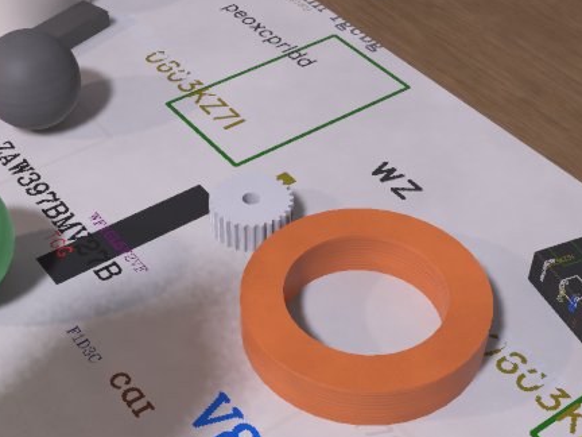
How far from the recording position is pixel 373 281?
0.501m

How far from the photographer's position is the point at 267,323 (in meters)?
0.447

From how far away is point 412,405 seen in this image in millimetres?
430

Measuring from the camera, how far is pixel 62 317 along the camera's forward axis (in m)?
0.480

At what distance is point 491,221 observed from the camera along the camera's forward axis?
0.535 m
